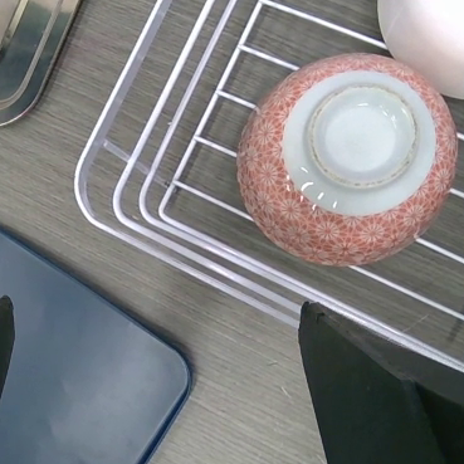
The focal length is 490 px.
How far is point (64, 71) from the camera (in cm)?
32.6
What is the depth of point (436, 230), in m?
0.287
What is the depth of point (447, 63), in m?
0.242
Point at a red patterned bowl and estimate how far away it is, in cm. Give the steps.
Pixel: (346, 156)
Endpoints: (270, 238), (426, 82)
Span in the image = √((426 − 270)² + (238 − 82)²) = 221 px
Physical span ≈ 10.6 cm
Distance from the camera = focal length × physical span / span in the image = 490 × 10.6 / 221 = 23.5 cm
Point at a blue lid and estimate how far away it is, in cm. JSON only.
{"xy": [94, 389], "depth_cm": 31.8}
